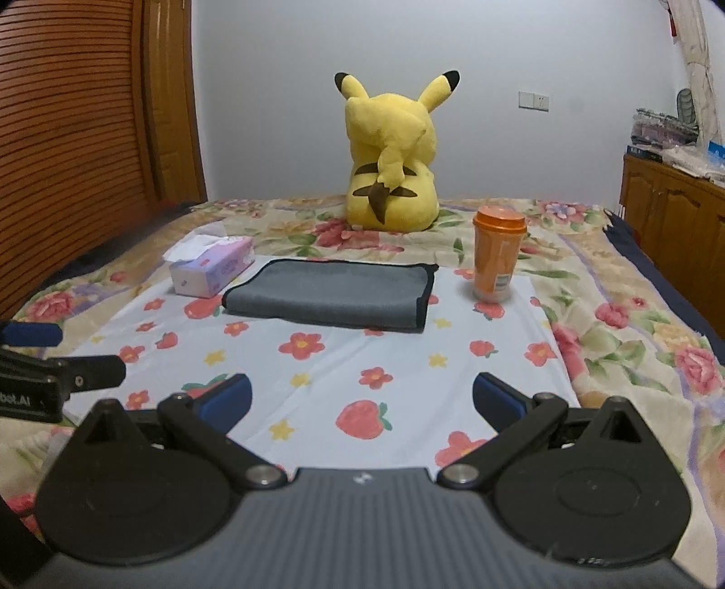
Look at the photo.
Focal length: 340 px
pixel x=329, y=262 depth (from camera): 0.608m.
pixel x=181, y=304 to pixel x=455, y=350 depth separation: 0.113m.
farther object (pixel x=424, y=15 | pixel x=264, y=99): Pixel x=264, y=99.
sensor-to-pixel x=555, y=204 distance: 0.949m.
